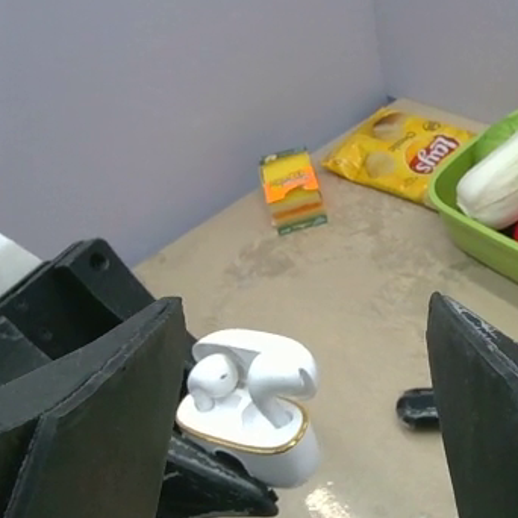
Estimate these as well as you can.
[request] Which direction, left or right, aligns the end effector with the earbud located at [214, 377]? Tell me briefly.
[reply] Hmm, left.
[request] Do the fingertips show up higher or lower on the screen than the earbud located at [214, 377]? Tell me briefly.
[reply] The fingertips are higher in the image.
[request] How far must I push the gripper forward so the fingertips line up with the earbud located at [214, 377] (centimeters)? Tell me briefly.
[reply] Looks like 1.5 cm.
